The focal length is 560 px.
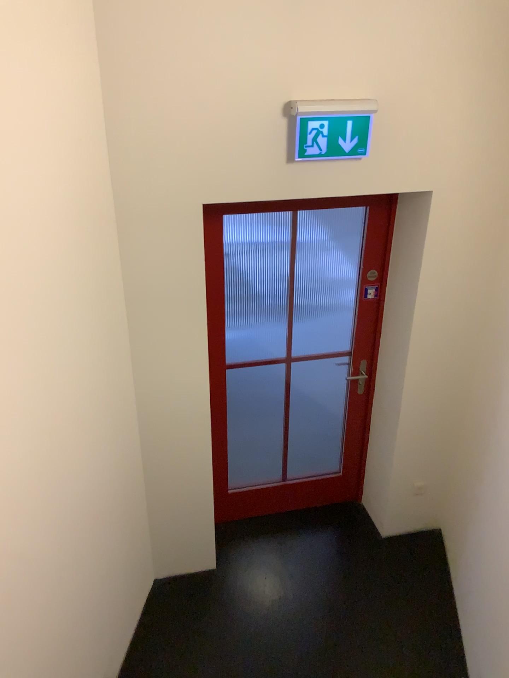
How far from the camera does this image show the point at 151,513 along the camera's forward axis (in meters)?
2.94

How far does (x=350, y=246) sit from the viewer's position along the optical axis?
3900 mm

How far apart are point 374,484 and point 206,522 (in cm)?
103

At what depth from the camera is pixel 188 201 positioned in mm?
2301

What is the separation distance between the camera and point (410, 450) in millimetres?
3195

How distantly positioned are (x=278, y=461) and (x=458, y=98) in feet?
8.66

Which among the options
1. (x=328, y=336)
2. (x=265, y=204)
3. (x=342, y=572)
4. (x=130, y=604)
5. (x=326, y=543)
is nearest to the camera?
(x=265, y=204)

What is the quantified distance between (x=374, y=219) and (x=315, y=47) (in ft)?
3.25

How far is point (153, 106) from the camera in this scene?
2.11 metres

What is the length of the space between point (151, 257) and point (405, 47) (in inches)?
51.7

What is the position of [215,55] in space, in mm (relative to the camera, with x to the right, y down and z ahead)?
(-143, -1019, 2082)

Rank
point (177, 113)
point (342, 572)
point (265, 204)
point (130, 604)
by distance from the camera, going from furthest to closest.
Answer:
point (342, 572), point (130, 604), point (265, 204), point (177, 113)

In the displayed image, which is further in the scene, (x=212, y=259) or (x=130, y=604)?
(x=130, y=604)

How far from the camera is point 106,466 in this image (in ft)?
7.67

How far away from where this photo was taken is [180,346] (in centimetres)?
258

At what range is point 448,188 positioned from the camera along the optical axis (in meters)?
2.53

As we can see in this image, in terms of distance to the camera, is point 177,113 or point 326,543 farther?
point 326,543

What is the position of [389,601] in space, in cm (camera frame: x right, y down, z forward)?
(74, 146, 305)

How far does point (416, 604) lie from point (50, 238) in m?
2.65

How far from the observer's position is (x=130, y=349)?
2.51 metres

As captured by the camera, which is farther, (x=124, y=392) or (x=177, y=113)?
(x=124, y=392)

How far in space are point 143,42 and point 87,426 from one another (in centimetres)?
141

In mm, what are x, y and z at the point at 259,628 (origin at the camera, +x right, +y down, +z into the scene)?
(33, 1524, 2902)
